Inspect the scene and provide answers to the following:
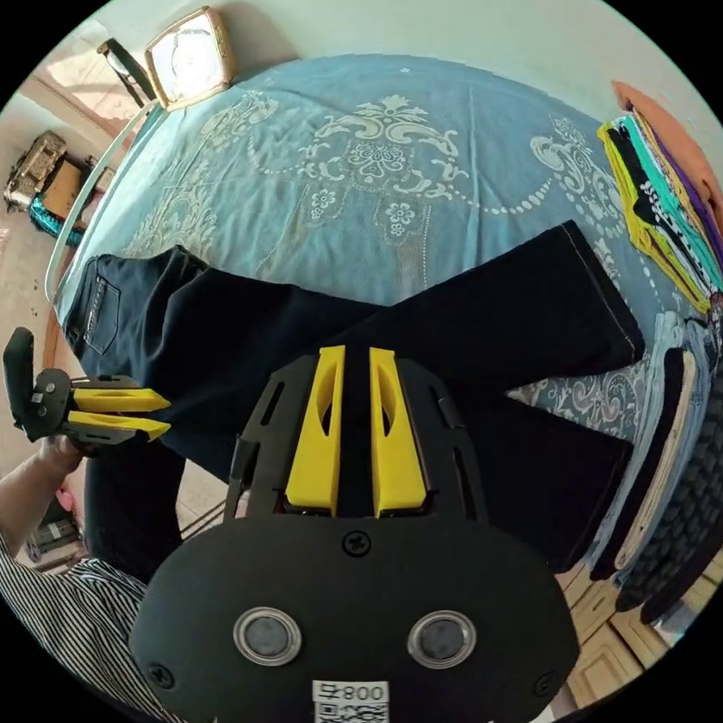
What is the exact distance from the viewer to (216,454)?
10.80 inches

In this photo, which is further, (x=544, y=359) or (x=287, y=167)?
(x=287, y=167)

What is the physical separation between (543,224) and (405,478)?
382mm

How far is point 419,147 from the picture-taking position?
0.922 feet

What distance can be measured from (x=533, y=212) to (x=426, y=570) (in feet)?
1.337

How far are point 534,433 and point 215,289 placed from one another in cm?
41.8

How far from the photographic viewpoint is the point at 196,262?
0.309 meters

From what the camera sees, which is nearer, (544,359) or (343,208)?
(544,359)

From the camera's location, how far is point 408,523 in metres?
0.049

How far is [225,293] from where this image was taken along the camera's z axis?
0.850ft

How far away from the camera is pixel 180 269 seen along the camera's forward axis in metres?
0.292

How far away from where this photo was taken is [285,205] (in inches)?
11.91

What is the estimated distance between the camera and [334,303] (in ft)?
0.899

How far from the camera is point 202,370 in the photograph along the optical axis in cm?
27.0

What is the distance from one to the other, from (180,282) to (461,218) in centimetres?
41.1

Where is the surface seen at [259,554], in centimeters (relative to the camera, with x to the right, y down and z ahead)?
(-2.2, 4.3, 4.1)

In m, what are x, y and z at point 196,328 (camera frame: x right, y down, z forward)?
(-0.200, -0.039, 0.252)

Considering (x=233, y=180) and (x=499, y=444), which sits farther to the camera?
(x=233, y=180)

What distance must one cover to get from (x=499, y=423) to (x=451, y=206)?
0.916 ft

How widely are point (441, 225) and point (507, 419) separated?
0.815 feet

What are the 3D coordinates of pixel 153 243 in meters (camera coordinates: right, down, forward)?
(-0.420, -0.238, 0.343)
